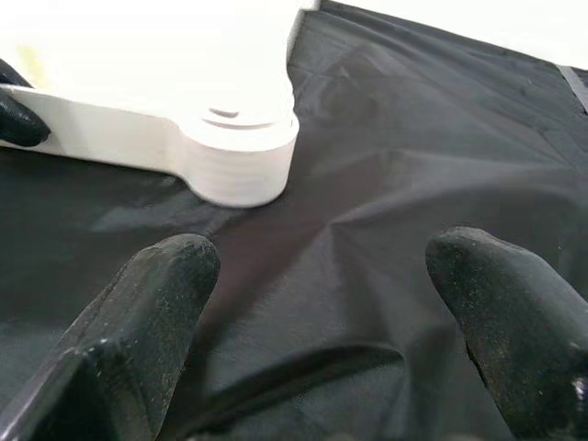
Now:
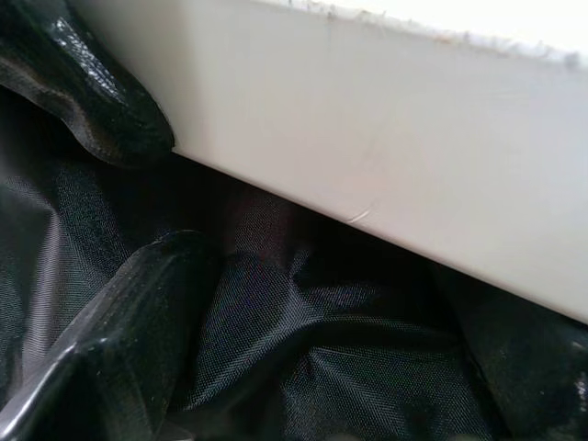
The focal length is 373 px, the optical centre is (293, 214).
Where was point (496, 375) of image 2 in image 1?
on the gripper
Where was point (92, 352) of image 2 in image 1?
on the gripper
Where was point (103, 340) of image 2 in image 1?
on the gripper
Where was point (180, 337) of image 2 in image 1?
on the gripper
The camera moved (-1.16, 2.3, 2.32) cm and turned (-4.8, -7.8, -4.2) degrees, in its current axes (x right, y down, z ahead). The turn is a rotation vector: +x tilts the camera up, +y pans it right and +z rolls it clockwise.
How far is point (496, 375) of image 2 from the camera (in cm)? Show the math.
Same point in image 1: it moves with the camera, so can't triangulate
Depth ≈ 7.5 cm
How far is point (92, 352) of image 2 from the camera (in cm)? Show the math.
Same point in image 1: it moves with the camera, so can't triangulate
Depth ≈ 5.4 cm
